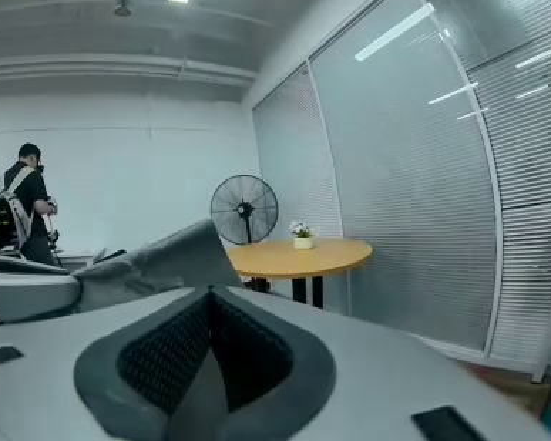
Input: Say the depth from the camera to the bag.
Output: Approximately 0.17 meters.
